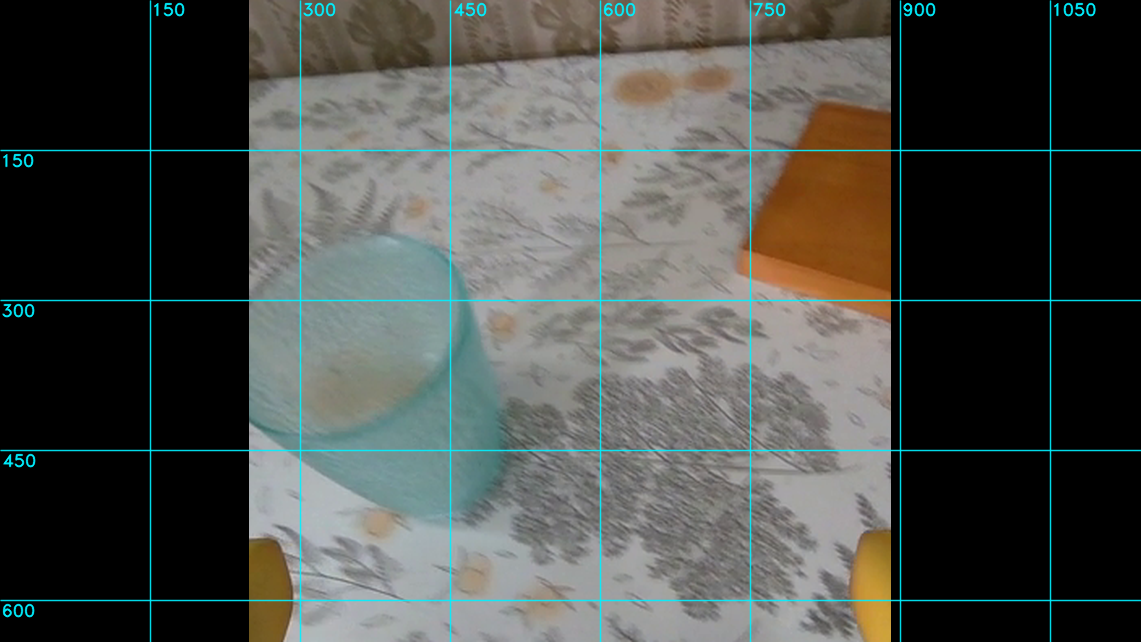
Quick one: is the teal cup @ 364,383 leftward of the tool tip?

yes

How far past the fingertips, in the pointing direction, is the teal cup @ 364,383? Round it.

~0.15 m

